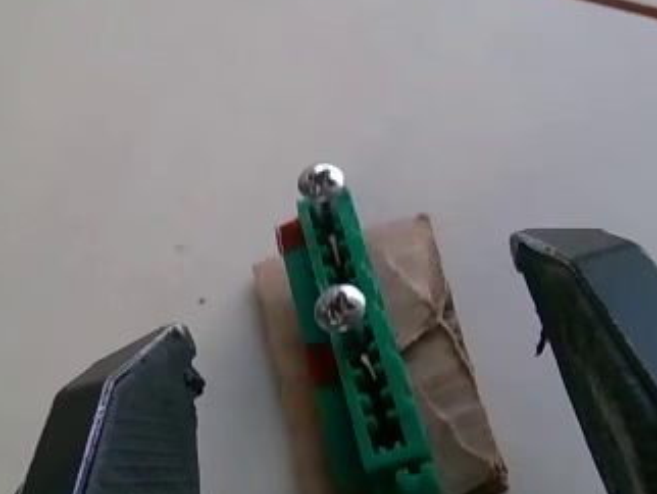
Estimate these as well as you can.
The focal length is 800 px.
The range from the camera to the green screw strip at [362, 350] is 11 cm.
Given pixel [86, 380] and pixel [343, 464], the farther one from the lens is pixel [343, 464].
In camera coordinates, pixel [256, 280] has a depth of 14 cm.
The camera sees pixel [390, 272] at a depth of 13 cm.
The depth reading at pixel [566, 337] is 9 cm.
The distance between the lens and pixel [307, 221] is 12 cm.
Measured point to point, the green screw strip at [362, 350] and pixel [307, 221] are 2 cm apart.
